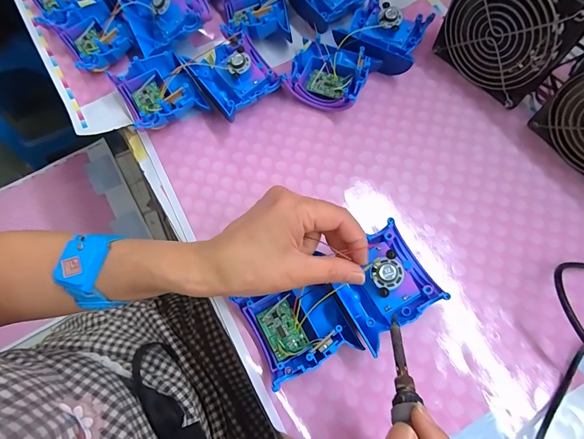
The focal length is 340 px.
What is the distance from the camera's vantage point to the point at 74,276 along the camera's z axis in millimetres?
236

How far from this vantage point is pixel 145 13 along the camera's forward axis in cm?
40.4

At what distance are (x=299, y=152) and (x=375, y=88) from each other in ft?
0.40

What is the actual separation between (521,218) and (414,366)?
7.02 inches

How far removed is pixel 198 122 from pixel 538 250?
37.1 centimetres

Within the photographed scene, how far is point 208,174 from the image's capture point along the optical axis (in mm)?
362

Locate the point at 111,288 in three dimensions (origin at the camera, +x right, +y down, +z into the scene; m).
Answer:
(-0.133, 0.051, 0.252)

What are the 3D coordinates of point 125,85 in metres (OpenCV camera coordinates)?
(-0.182, -0.147, 0.374)

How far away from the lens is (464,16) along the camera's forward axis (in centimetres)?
35.2

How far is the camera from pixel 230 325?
12.09 inches

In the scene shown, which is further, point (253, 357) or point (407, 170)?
point (407, 170)

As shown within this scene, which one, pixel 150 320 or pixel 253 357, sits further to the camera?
pixel 150 320

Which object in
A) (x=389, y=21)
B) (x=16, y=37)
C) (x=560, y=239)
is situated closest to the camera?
(x=560, y=239)

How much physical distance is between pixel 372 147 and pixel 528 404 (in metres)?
0.27

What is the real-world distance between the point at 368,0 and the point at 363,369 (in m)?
0.41

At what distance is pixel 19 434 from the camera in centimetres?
16.6

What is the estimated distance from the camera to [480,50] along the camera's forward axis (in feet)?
1.19

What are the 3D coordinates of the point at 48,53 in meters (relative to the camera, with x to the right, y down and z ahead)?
(-0.304, -0.207, 0.426)

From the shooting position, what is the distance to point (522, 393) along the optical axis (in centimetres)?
28.1

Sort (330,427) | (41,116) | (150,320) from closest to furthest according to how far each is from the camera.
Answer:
1. (330,427)
2. (150,320)
3. (41,116)

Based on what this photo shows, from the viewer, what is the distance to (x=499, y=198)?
342 millimetres

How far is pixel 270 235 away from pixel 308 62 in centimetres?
24.4
